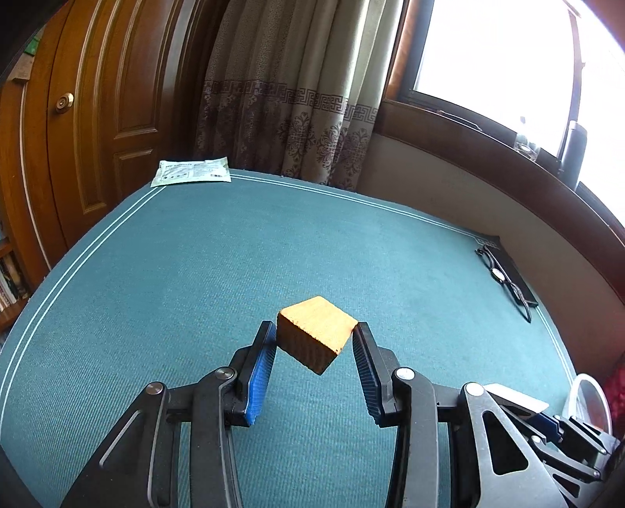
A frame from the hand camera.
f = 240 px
Prompt: Moving the orange block at (316, 336) and the printed packet at (191, 172) only sideways so that one eclipses the other as seen from the camera, which does the eclipsing, the orange block at (316, 336) or the printed packet at (191, 172)?
Response: the orange block

Prompt: Which of the two gets the smaller horizontal pixel coordinate, the orange block at (316, 336) or the printed packet at (191, 172)?
Response: the printed packet

Prompt: In standard image coordinates, is the x value of the printed packet at (191, 172) greater than half the image width?
Response: no

